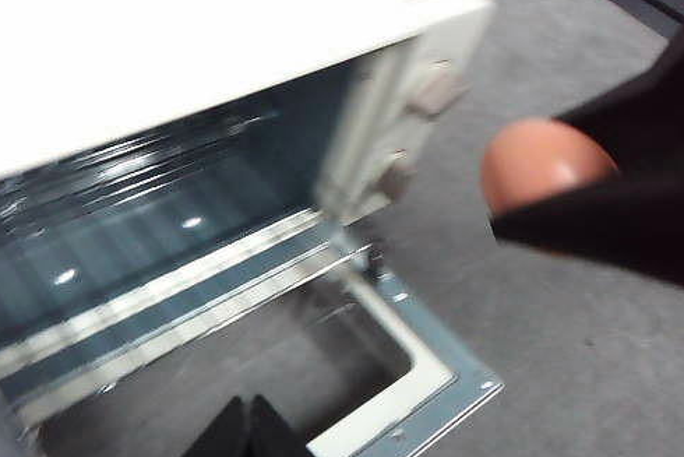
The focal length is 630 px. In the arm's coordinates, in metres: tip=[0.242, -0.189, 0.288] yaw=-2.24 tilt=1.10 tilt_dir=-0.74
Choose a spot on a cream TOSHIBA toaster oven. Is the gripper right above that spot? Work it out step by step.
Cream TOSHIBA toaster oven: pixel (150, 190)
Going straight down, the gripper lands: below the image
Offset right in the image ≈ -0.046 m
Offset up in the image ≈ 0.308 m
Image right, in the arm's axes = (cos(yaw), sin(yaw)) = (cos(-2.24), sin(-2.24)) = (-0.620, -0.784)
Image up, in the arm's axes = (-sin(yaw), cos(yaw)) = (0.784, -0.620)
Move = offset right × image right + offset up × image up = -0.046 × (-0.620, -0.784) + 0.308 × (0.784, -0.620) = (0.270, -0.155) m
Target = tip + move = (0.242, -0.189) + (0.270, -0.155) = (0.512, -0.344) m
Distance to move = √(0.270² + (-0.155)²) = 0.311 m
Lined up (within 0.02 m)? 0.311 ≥ 0.02, so no
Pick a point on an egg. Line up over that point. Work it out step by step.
Egg: pixel (538, 158)
Going straight down, the gripper lands: below the image
Offset right in the image ≈ 0.074 m
Offset up in the image ≈ 0.071 m
Image right, in the arm's axes = (cos(yaw), sin(yaw)) = (cos(-2.24), sin(-2.24)) = (-0.620, -0.784)
Image up, in the arm's axes = (-sin(yaw), cos(yaw)) = (0.784, -0.620)
Move = offset right × image right + offset up × image up = 0.074 × (-0.620, -0.784) + 0.071 × (0.784, -0.620) = (0.010, -0.102) m
Target = tip + move = (0.242, -0.189) + (0.010, -0.102) = (0.252, -0.291) m
Distance to move = √(0.010² + (-0.102)²) = 0.102 m
Already lined up (within 0.02 m)? 0.102 ≥ 0.02, so no
